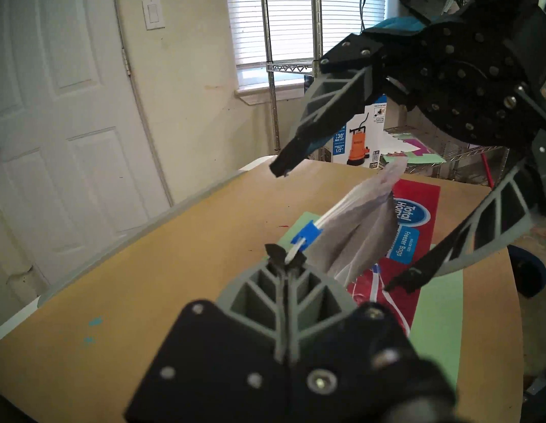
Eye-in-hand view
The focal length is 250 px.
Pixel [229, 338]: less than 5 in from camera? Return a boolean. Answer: True
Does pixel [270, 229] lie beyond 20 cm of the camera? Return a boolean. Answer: True
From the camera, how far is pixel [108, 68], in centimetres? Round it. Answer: It's roughly 85 cm from the lens.
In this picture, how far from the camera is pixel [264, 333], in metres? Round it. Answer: It's 0.07 m away.
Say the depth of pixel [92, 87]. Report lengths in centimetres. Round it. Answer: That's 86 cm.
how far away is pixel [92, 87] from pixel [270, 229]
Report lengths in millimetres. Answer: ~1017 mm
